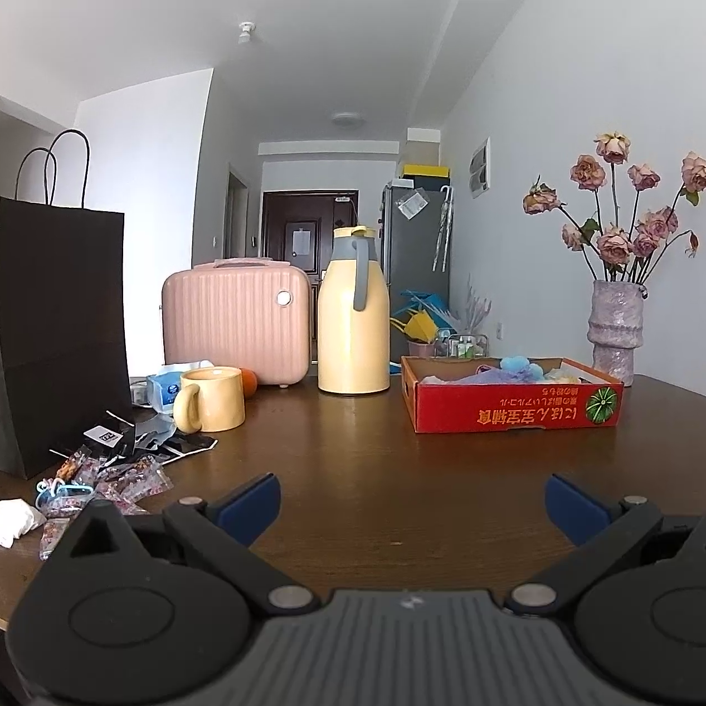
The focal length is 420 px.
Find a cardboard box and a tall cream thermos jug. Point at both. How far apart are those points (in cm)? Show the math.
Cardboard box: at (439, 408), depth ≈ 56.4 cm
Tall cream thermos jug: at (353, 300), depth ≈ 72.1 cm
Difference across the image ≈ 22.5 cm
Depth difference = 72.1 − 56.4 = 15.7 cm
Total distance = √(difference across the image² + depth difference²) = √(22.5² + 15.7²) = 27.4 cm
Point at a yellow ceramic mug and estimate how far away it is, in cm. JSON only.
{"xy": [208, 403], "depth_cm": 52.9}
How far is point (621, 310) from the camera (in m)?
0.85
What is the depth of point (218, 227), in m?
3.13
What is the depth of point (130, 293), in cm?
253.0
